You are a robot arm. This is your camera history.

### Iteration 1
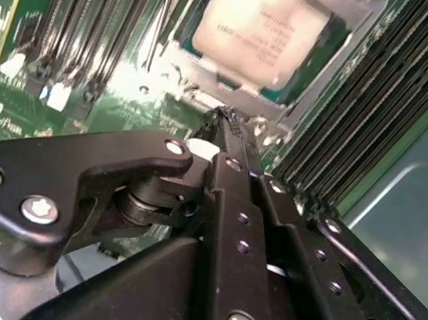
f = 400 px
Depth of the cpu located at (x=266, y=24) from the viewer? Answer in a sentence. The scene depth at the cpu located at (x=266, y=24) is 6.1 inches.
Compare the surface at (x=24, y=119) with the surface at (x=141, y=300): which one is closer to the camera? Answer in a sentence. Of the surface at (x=24, y=119) and the surface at (x=141, y=300), the shallower in depth is the surface at (x=141, y=300).
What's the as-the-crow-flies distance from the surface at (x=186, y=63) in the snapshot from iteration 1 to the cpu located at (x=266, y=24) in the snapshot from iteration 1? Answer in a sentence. The distance separating the surface at (x=186, y=63) in the snapshot from iteration 1 and the cpu located at (x=266, y=24) in the snapshot from iteration 1 is roughly 1.4 inches.

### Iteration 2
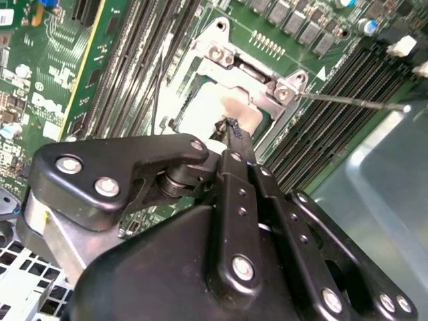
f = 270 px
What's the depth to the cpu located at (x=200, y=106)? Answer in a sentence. The scene depth at the cpu located at (x=200, y=106) is 6.4 inches.
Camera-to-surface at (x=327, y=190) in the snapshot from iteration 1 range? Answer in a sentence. In camera coordinates, the surface at (x=327, y=190) in the snapshot from iteration 1 has a depth of 7.8 inches.
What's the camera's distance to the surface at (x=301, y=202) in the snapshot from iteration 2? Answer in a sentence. The surface at (x=301, y=202) in the snapshot from iteration 2 is at a depth of 4.6 inches.
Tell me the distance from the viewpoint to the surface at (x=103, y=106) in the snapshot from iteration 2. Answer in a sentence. The surface at (x=103, y=106) in the snapshot from iteration 2 has a depth from the camera of 6.7 inches.
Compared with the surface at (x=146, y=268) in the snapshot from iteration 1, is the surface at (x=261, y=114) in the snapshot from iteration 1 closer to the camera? no
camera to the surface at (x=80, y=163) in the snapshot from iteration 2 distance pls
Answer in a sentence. Looking through the camera, the surface at (x=80, y=163) in the snapshot from iteration 2 is about 2.9 inches away.
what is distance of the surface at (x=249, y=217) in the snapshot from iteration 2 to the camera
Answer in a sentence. From the lens, the surface at (x=249, y=217) in the snapshot from iteration 2 is about 3.2 inches away.
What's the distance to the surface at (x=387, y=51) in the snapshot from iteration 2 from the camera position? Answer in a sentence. The depth of the surface at (x=387, y=51) in the snapshot from iteration 2 is 5.6 inches.
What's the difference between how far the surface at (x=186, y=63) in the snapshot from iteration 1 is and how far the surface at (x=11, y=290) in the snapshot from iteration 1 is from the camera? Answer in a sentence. The distance from the camera to the surface at (x=186, y=63) in the snapshot from iteration 1 exceeds that to the surface at (x=11, y=290) in the snapshot from iteration 1 by 3.9 inches.
